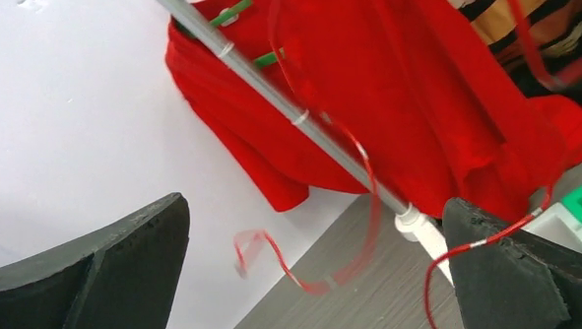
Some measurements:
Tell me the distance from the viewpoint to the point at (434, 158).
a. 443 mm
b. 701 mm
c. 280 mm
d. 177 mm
a

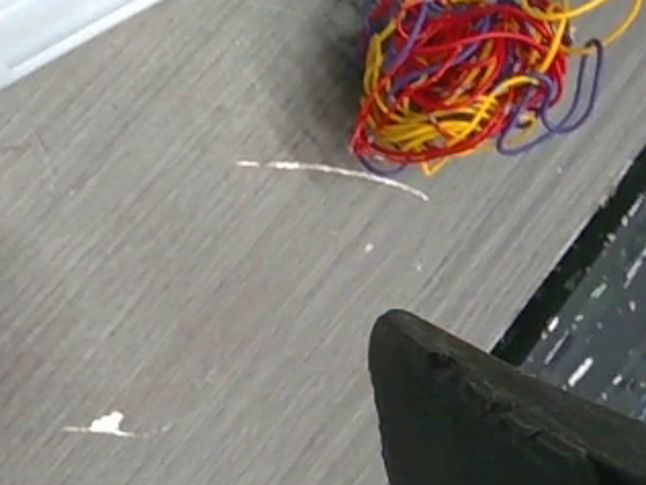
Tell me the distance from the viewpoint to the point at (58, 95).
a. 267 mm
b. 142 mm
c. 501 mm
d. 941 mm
a

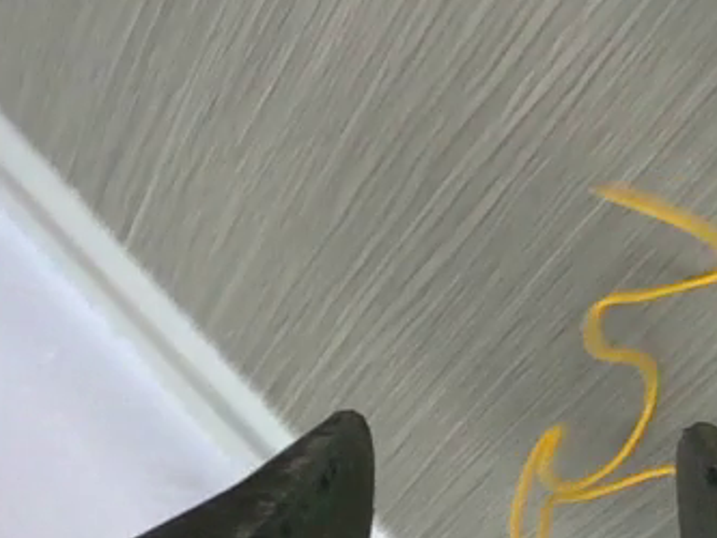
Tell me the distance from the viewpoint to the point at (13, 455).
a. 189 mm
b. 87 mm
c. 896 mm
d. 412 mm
d

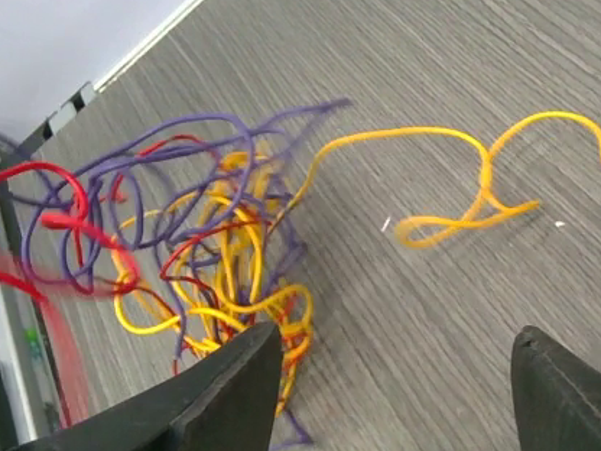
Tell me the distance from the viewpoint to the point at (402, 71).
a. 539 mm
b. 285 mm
b

